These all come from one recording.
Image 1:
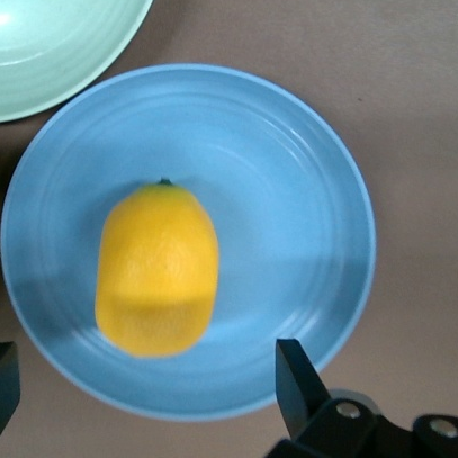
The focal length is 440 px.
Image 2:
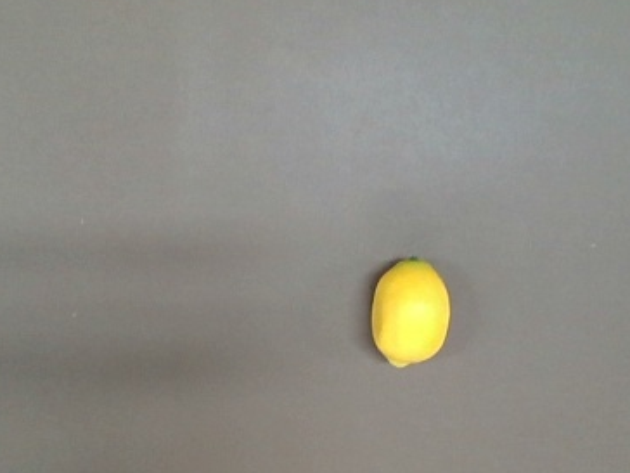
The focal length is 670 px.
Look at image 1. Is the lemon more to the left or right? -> Left
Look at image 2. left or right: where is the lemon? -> Right
